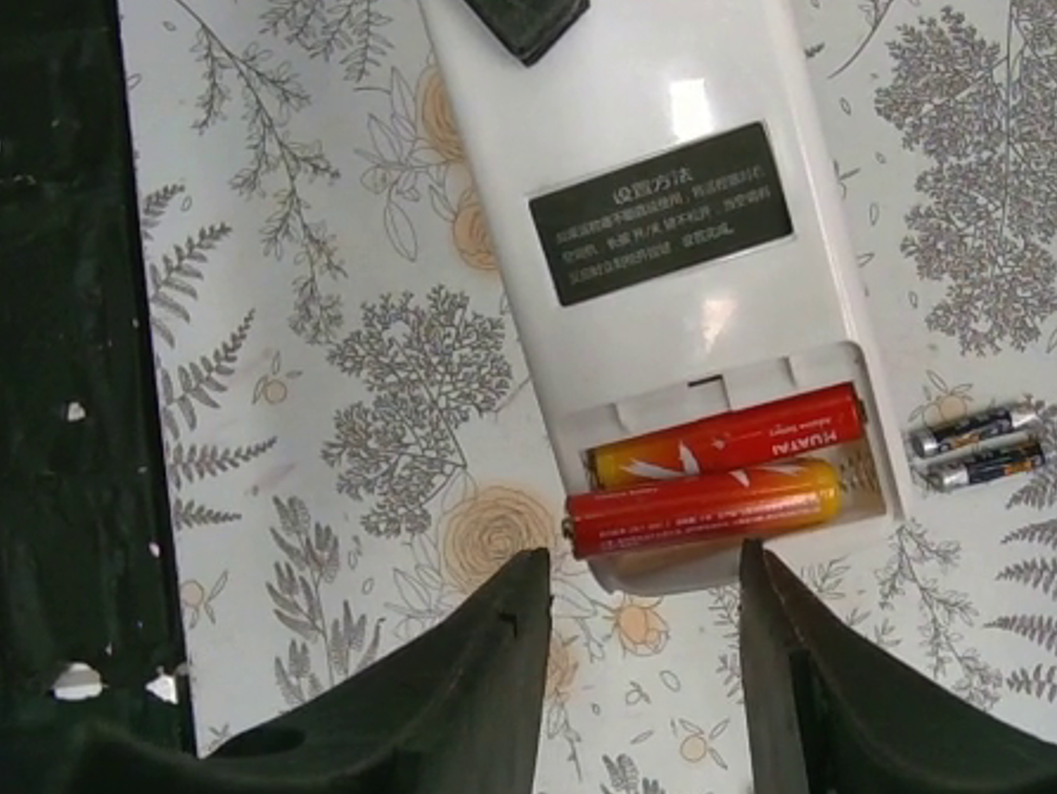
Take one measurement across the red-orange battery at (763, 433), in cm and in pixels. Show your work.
True size: about 4.4 cm
Opposite edges: (594, 476), (860, 409)
Size in the image = sqrt((860 - 594)^2 + (476 - 409)^2) = 274 px
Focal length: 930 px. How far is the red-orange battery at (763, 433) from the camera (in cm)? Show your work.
Depth = focal length * true size / size in the image = 930 * 4.4 / 274 = 14.9 cm
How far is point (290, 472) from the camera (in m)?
0.311
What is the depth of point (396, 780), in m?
0.064
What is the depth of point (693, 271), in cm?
14.1
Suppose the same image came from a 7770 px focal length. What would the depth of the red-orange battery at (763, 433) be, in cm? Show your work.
Depth = focal length * true size / size in the image = 7770 * 4.4 / 274 = 124.8 cm
